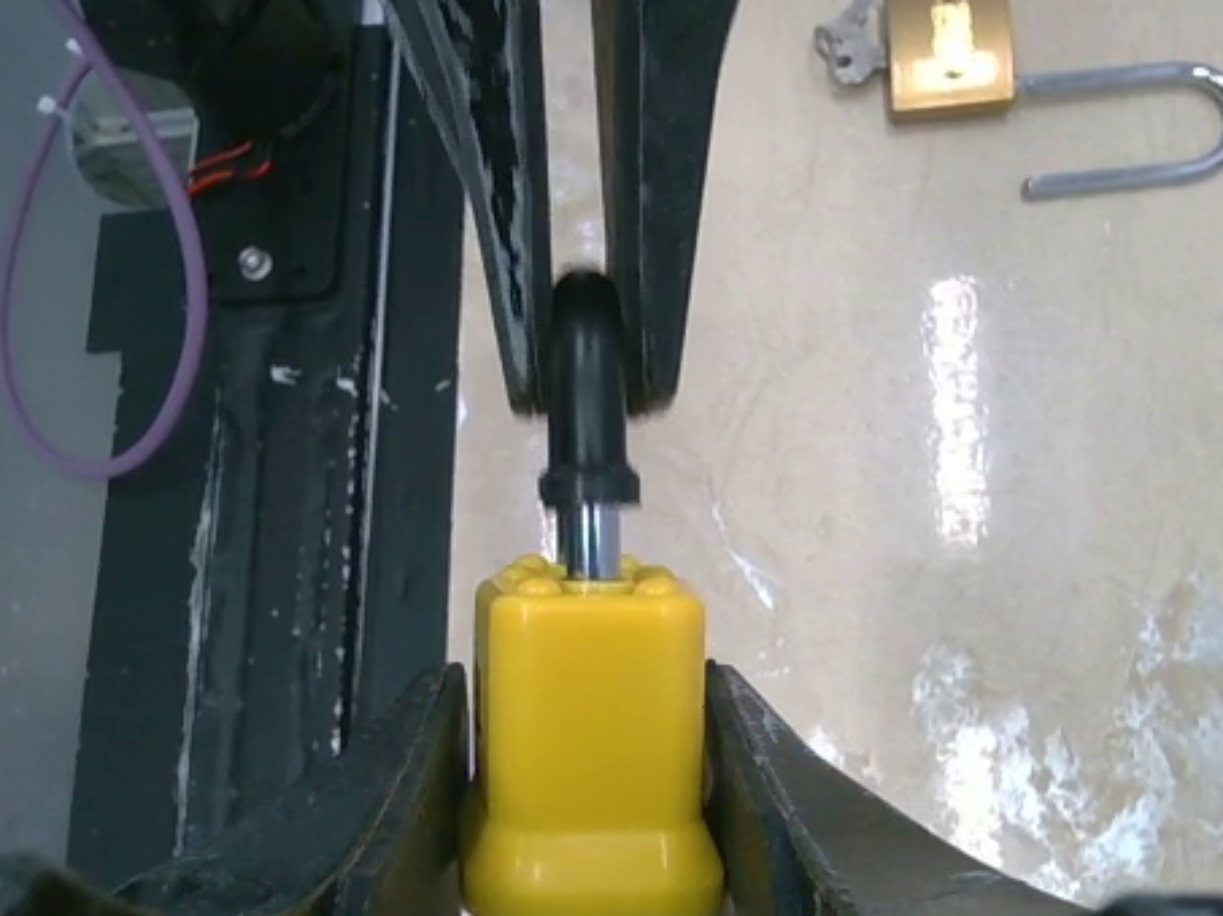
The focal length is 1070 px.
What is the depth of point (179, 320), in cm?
44.9
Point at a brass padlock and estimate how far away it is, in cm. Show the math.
Location: (946, 22)
Edges: (886, 50), (1010, 39)
Size in pixels = √((1010 − 886)² + (50 − 39)²) = 124 px
Real size ≈ 4.5 cm
Distance = focal length × real size / size in pixels = 1070 × 4.5 / 124 = 38.8 cm
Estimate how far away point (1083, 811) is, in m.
0.353
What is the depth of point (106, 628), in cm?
42.9
